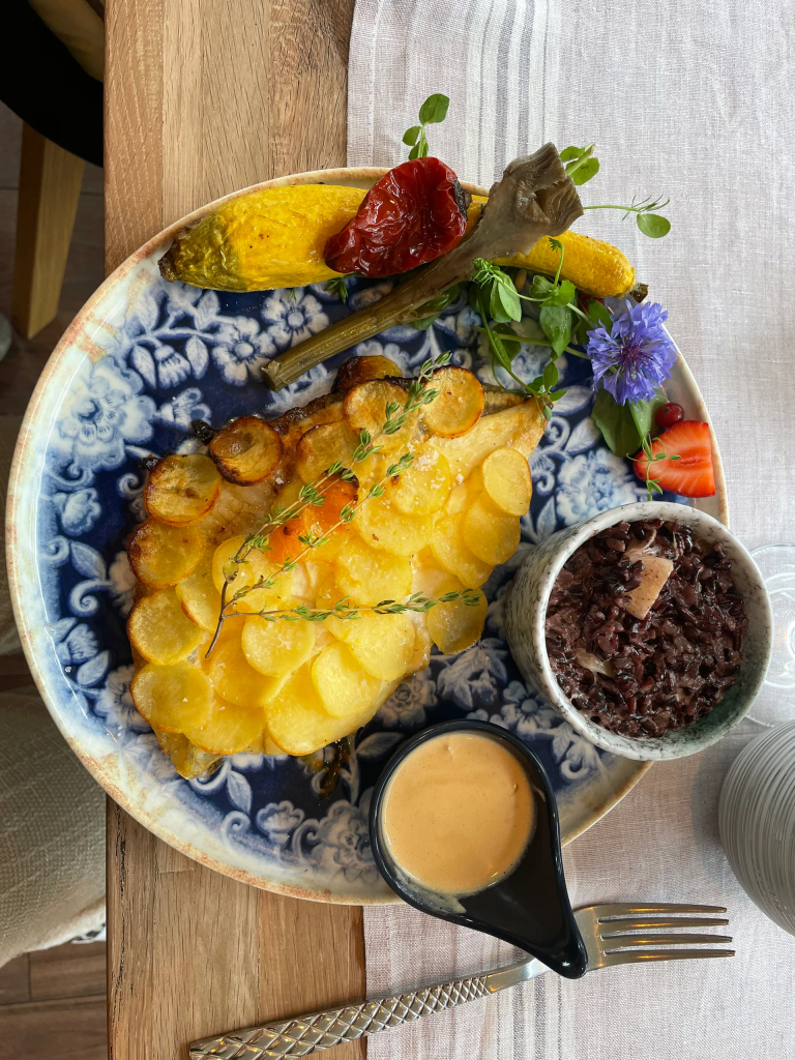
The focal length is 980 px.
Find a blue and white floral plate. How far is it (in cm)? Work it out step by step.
Location: (92, 578)
Opposite edges: (82, 313), (564, 837)
Span in pixels = sqrt((564 - 82)**2 + (837 - 313)**2) = 712 px
True span ~ 26.8 cm
Depth = focal length * true span / span in pixels = 980 * 26.8 / 712 = 36.9 cm
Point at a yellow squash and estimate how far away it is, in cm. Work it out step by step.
Location: (322, 213)
Opposite edges: (176, 238), (627, 261)
Span in pixels = sqrt((627 - 176)**2 + (261 - 238)**2) = 452 px
True span ~ 16.3 cm
Depth = focal length * true span / span in pixels = 980 * 16.3 / 452 = 35.3 cm
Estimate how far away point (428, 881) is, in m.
0.360
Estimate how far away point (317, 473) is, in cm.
36.4
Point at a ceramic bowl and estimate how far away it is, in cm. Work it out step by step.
Location: (535, 639)
Opposite edges: (514, 582), (762, 679)
Span in pixels = sqrt((762 - 514)**2 + (679 - 582)**2) = 266 px
True span ~ 9.5 cm
Depth = focal length * true span / span in pixels = 980 * 9.5 / 266 = 35.0 cm
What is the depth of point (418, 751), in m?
0.358
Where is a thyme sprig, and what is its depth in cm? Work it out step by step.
Location: (319, 491)
Opposite edges: (207, 654), (450, 355)
Span in pixels = sqrt((450 - 207)**2 + (654 - 355)**2) = 385 px
True span ~ 13.9 cm
Depth = focal length * true span / span in pixels = 980 * 13.9 / 385 = 35.4 cm
